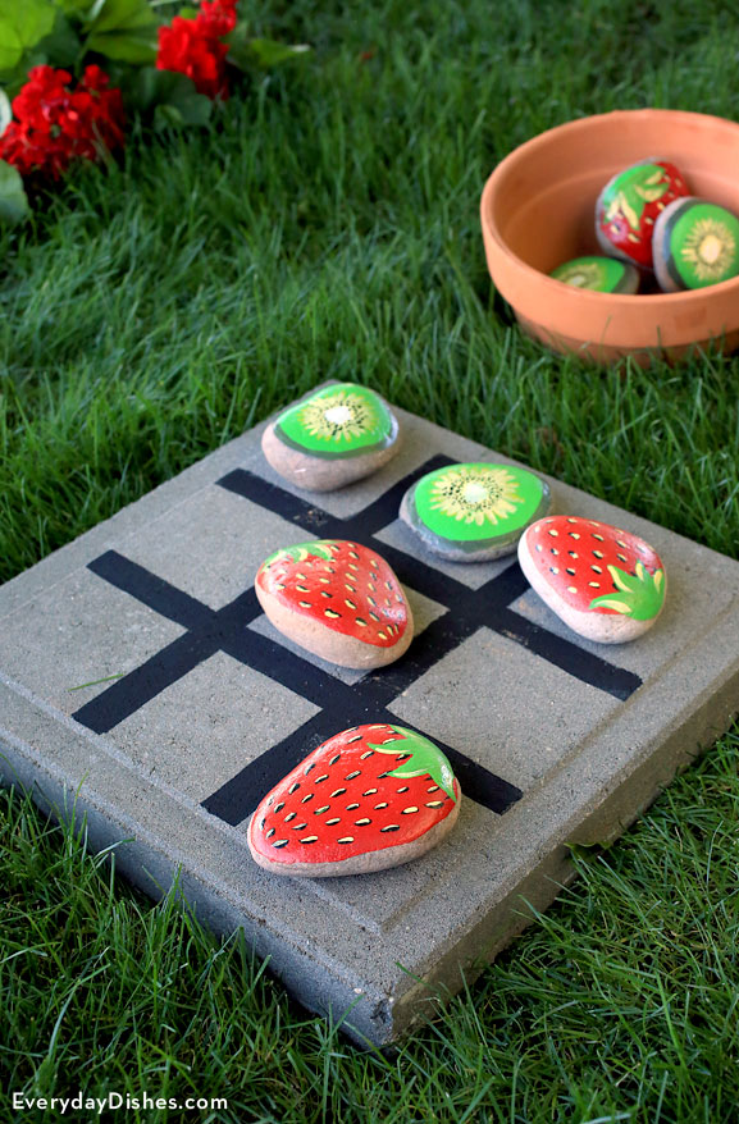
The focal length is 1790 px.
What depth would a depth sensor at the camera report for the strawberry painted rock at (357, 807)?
855 mm
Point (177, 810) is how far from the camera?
891 mm
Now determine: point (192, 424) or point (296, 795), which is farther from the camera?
point (192, 424)
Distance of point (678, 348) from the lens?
1157 mm
